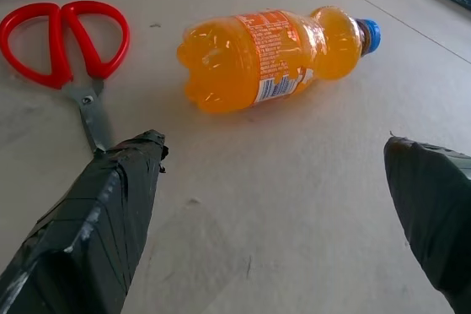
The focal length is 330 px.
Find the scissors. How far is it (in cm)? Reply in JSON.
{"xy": [63, 16], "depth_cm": 24.8}
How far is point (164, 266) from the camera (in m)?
0.161
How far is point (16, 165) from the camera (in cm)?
17.9
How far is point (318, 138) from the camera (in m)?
0.223
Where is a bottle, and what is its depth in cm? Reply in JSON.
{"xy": [248, 59], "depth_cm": 18.5}
